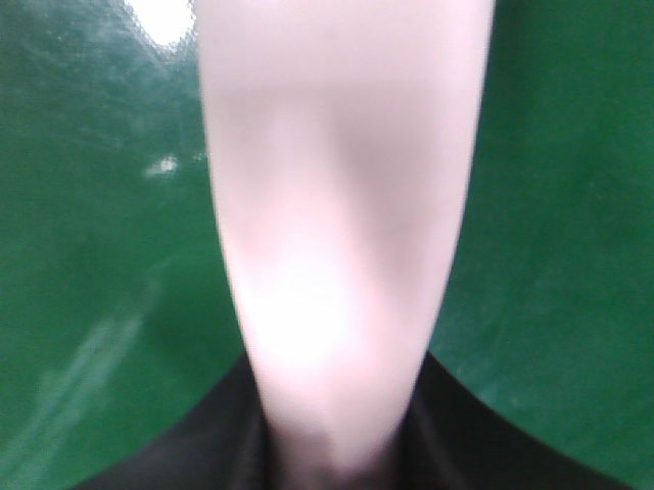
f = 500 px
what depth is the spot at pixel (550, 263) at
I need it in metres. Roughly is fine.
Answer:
around 0.15 m
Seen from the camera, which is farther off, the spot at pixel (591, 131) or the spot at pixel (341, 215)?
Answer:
the spot at pixel (591, 131)
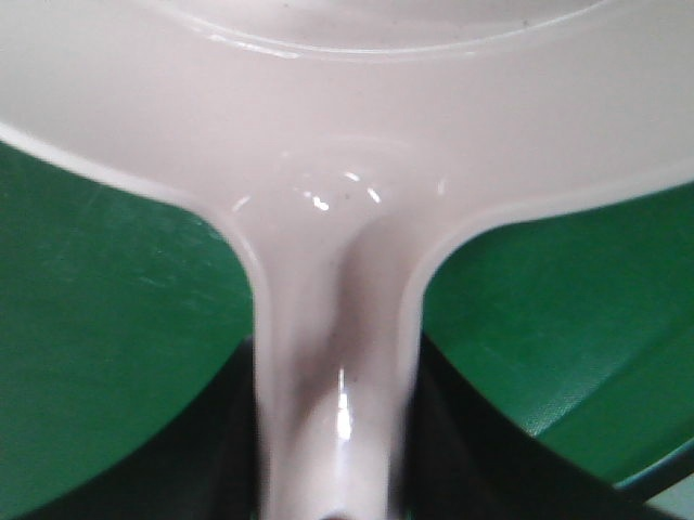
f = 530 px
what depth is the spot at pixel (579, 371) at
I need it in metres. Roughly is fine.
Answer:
around 0.18 m
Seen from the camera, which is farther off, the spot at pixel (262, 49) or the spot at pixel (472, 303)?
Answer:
the spot at pixel (472, 303)
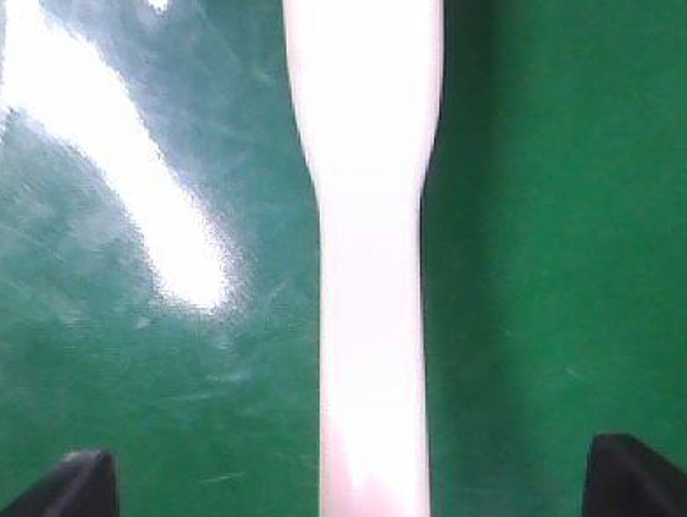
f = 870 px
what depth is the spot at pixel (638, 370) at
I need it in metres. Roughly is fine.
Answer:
around 0.25 m
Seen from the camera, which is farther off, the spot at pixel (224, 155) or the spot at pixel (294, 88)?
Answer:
the spot at pixel (224, 155)
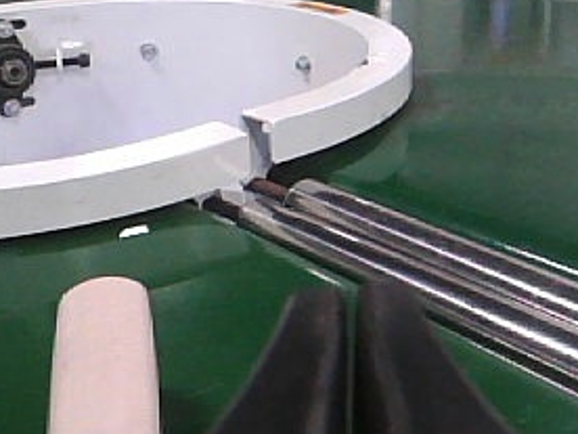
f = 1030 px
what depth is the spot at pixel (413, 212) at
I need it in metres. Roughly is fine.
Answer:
around 0.66 m
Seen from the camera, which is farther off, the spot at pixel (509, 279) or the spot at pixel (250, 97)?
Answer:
the spot at pixel (250, 97)
